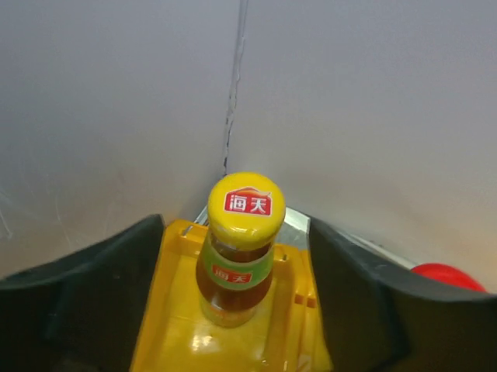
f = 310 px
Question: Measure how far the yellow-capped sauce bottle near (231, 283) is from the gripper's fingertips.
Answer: 4.6cm

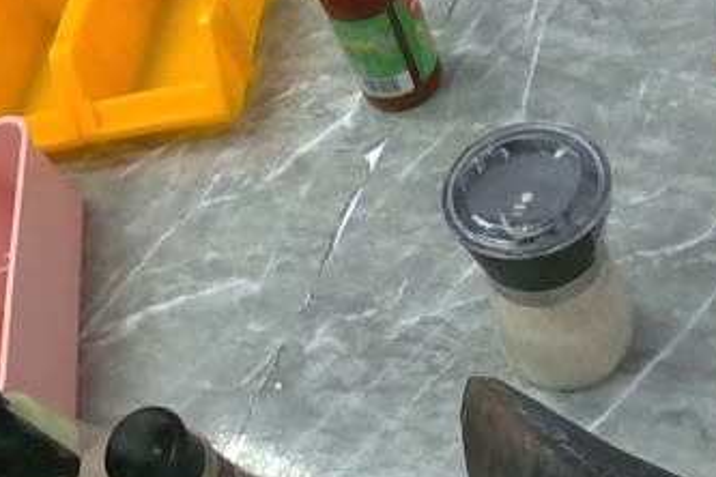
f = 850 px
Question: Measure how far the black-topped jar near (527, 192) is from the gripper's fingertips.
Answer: 20.9cm

